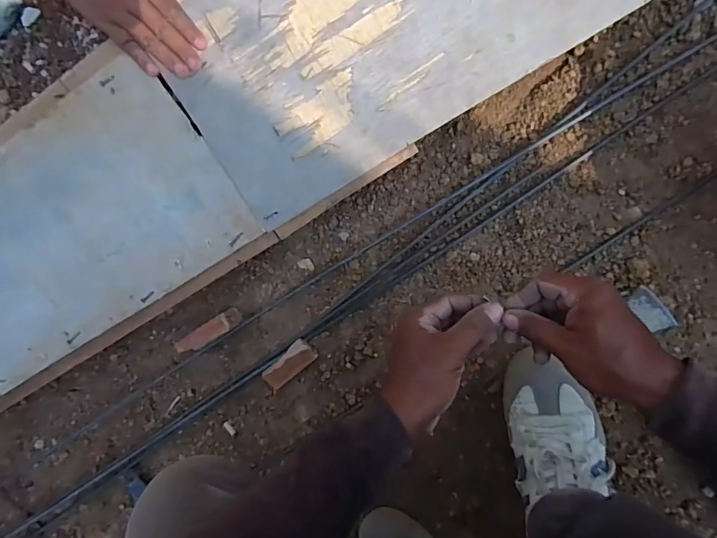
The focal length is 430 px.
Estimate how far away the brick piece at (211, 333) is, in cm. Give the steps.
Opposite edges: (178, 352), (239, 312)
Actual size ≈ 10.3 cm
Size in pixels = sqrt((239 - 178)^2 + (352 - 312)^2) = 73 px
Depth = focal length * actual size / size in pixels = 430 * 10.3 / 73 = 60.7 cm
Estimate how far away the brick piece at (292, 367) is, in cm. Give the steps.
Opposite edges: (269, 385), (310, 345)
Actual size ≈ 8.1 cm
Size in pixels = sqrt((310 - 269)^2 + (385 - 345)^2) = 57 px
Depth = focal length * actual size / size in pixels = 430 * 8.1 / 57 = 61.1 cm
